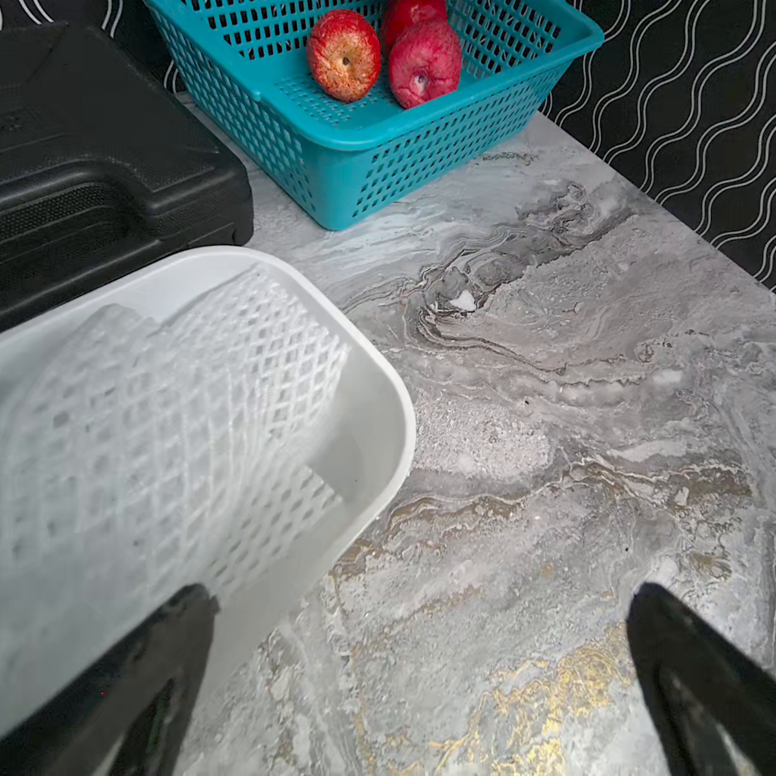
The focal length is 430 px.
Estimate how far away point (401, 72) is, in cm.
41.7
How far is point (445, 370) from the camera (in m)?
0.310
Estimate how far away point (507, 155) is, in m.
0.463
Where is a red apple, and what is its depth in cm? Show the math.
Location: (424, 63)
Endpoints: (389, 75), (461, 48)
Size in the image = √((461 − 389)² + (75 − 48)²) = 77 px
Physical size ≈ 7.2 cm
Depth = focal length × physical size / size in the image = 430 × 7.2 / 77 = 40.2 cm
